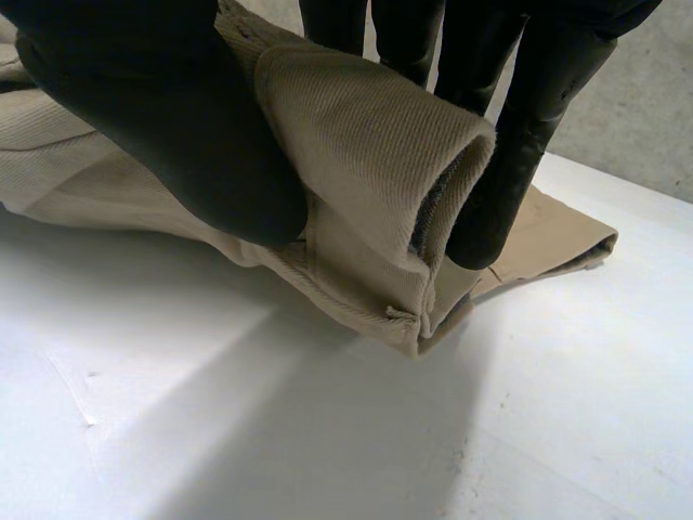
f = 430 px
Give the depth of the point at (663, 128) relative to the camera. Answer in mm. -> 527 mm
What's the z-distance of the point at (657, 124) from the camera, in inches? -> 20.8 in
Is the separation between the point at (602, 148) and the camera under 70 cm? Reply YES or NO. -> YES
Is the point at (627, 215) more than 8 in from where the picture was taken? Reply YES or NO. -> YES
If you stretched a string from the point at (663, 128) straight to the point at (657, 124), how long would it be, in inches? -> 0.3 in
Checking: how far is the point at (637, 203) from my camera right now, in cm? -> 48.8 cm
